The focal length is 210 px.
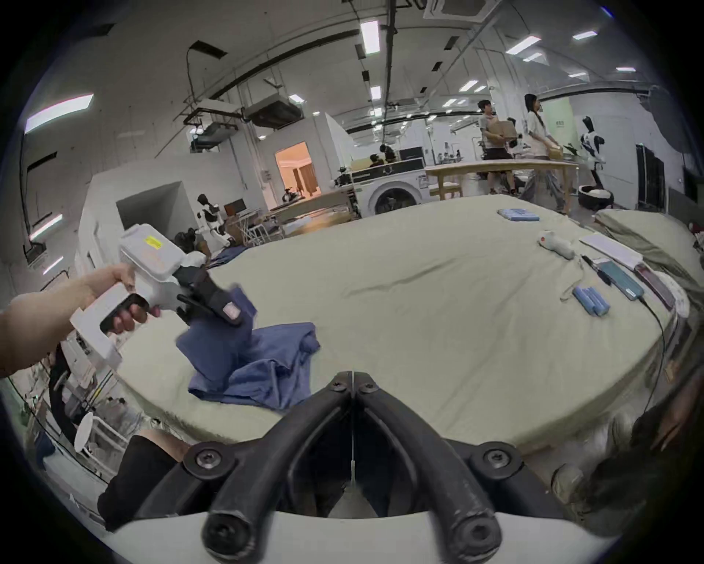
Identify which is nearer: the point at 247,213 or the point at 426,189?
the point at 426,189

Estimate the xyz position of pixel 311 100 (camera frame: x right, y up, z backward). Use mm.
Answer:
(-1692, 7479, -6362)

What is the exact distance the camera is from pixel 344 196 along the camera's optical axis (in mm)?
1749

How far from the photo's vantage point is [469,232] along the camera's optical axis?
22.75 inches

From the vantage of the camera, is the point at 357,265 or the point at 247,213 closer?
the point at 357,265

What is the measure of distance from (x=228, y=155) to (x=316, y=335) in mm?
7062

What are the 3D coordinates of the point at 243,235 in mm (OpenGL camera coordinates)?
(-2538, 1082, -4387)

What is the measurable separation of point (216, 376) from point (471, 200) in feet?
4.066

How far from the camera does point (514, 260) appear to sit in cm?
38.3

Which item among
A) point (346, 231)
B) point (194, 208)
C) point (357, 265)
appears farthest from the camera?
point (194, 208)

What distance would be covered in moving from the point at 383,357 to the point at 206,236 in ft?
17.950

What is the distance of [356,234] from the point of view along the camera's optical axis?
0.885 metres

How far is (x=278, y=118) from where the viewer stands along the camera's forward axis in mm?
4305

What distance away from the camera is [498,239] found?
0.490 m

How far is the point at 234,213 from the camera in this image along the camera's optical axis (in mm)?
4802

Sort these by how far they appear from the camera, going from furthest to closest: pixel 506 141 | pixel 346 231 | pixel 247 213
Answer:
pixel 247 213
pixel 506 141
pixel 346 231

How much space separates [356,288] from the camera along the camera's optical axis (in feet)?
1.525

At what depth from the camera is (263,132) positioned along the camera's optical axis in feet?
16.853

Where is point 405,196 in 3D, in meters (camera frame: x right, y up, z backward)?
(0.423, 0.683, -1.536)

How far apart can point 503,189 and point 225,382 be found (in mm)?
4939

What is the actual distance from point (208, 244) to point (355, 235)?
196.81 inches

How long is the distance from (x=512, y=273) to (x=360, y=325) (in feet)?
1.078

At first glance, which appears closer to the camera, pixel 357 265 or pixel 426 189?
pixel 357 265
